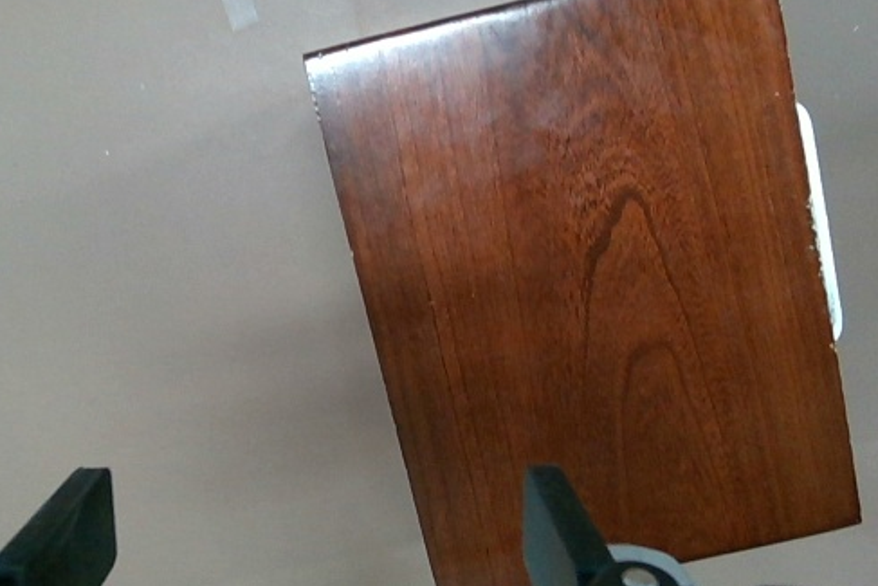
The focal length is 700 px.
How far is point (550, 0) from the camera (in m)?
0.373
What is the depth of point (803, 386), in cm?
40.0
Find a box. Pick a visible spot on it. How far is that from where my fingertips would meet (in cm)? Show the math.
Where the fingertips would meet: at (320, 493), depth ≈ 16.4 cm
Box: at (592, 258), depth ≈ 39.2 cm
Ahead = object depth - fingertip depth = 39.2 - 16.4 = 22.8 cm
Right of the fingertips ≈ 13.8 cm
Down from the fingertips ≈ -4.6 cm
Straight-line distance = sqrt(ahead^2 + right^2 + down^2) = sqrt(22.8^2 + 13.8^2 + (-4.6)^2) = 27.0 cm
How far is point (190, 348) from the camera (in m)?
0.620
